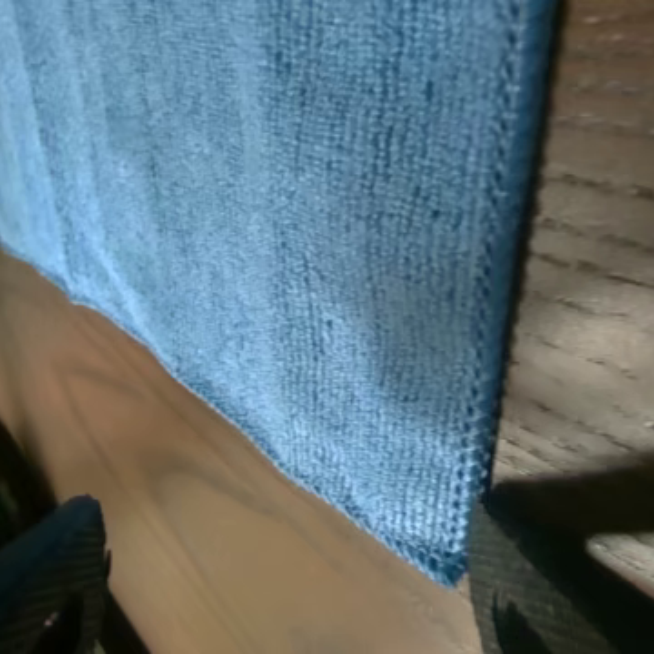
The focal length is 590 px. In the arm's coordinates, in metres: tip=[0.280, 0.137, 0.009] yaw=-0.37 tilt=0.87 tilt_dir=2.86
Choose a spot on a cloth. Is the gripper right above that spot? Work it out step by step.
Cloth: at (253, 160)
Spot straight below the gripper: (380, 473)
Gap right in the picture ≈ -0.038 m
Gap up in the picture ≈ 0.050 m
Picture right, in the arm's axes = (cos(yaw), sin(yaw)) = (cos(-0.37), sin(-0.37)) = (0.932, -0.362)
Picture up, in the arm's axes = (-sin(yaw), cos(yaw)) = (0.362, 0.932)
Move = gap right × picture right + gap up × picture up = -0.038 × (0.932, -0.362) + 0.050 × (0.362, 0.932) = (-0.017, 0.060) m
New position = tip + move = (0.280, 0.137) + (-0.017, 0.060) = (0.263, 0.197) m
Length of the move = √((-0.017)² + 0.060²) = 0.062 m
Lined up (within 0.02 m)? 0.062 ≥ 0.02, so no
